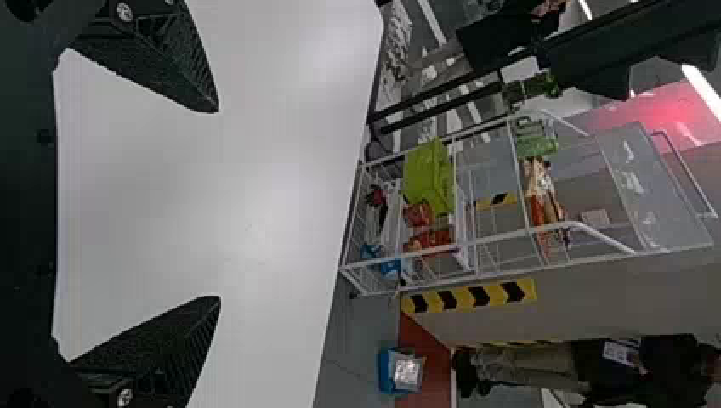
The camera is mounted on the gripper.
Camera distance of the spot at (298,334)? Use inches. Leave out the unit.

15.3

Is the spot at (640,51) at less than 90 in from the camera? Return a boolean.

true

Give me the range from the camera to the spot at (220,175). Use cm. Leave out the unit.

35.3

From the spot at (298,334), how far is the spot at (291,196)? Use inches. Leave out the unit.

6.1

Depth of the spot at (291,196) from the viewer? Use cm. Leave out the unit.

43.6

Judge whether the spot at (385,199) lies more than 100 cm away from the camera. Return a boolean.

true

